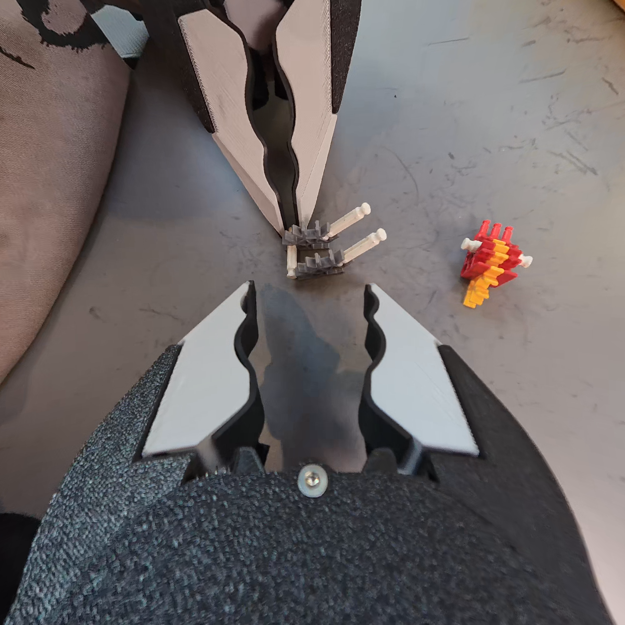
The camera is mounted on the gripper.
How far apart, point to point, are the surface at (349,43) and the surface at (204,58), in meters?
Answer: ~0.065 m
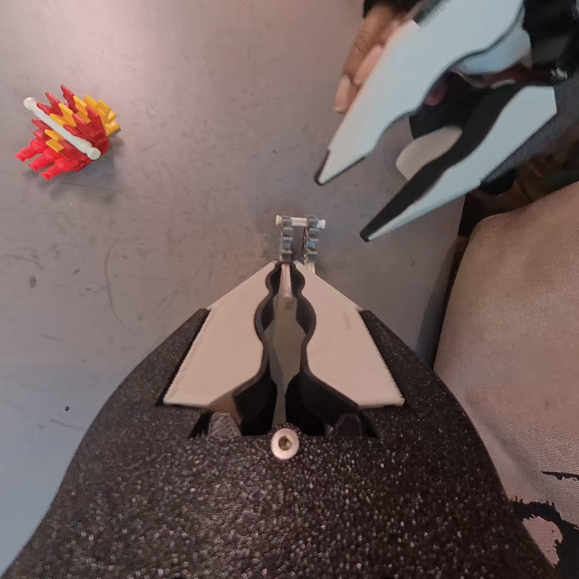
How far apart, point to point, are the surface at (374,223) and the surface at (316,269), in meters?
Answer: ~0.055 m
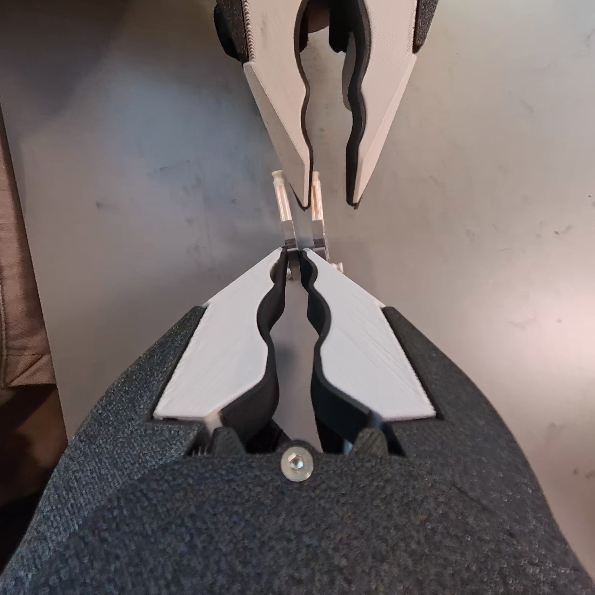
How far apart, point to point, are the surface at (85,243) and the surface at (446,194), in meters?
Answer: ~0.231 m
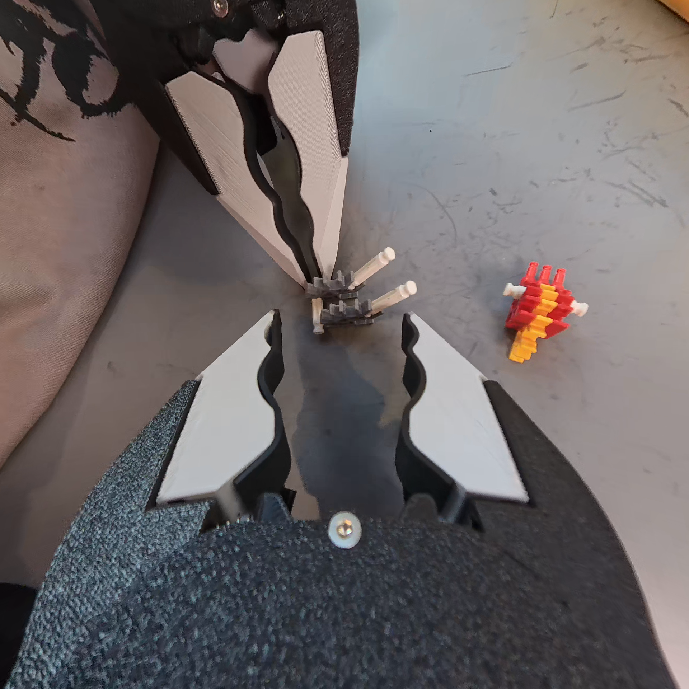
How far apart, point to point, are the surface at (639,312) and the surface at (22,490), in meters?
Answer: ~0.358 m
